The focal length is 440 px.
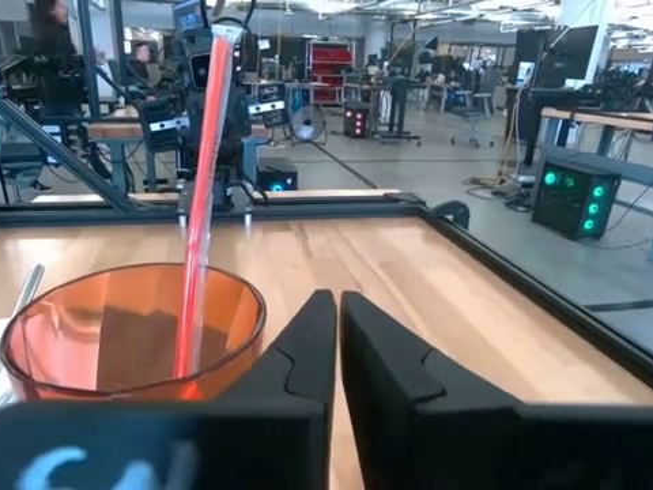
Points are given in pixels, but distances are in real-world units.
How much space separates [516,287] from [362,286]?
18.9cm

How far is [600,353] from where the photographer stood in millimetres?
427

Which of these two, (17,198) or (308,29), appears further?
(308,29)

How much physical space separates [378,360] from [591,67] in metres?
4.073

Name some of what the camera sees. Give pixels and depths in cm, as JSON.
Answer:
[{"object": "cup", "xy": [134, 334], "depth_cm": 17.0}]

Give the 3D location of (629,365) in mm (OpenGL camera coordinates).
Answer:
(271, -109, -414)

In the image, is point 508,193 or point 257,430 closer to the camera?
point 257,430

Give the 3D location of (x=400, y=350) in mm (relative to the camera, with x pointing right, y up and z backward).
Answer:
(12, -18, -74)

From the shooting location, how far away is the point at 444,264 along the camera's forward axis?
60.0 cm

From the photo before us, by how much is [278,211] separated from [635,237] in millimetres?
3181

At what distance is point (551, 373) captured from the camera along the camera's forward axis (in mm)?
392

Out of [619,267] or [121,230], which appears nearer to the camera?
[121,230]

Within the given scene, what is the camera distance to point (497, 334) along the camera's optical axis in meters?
0.446

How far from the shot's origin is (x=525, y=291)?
1.778ft

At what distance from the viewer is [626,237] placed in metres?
3.084

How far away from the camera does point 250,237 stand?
663 mm

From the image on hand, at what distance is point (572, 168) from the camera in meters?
3.031

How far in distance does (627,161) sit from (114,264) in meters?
3.307
